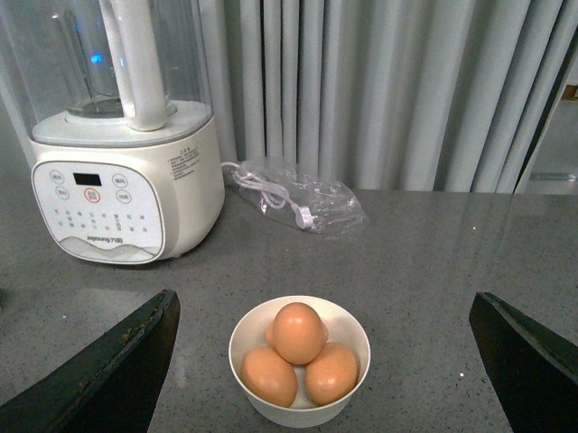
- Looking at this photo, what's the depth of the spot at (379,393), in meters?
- About 0.315 meters
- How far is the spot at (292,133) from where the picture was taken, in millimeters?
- About 639 millimeters
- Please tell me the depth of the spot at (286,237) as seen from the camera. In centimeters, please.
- About 53.2 centimeters
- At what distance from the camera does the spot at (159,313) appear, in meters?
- About 0.086 meters
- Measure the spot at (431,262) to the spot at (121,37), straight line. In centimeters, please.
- About 44.0 centimeters
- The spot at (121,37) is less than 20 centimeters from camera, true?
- No
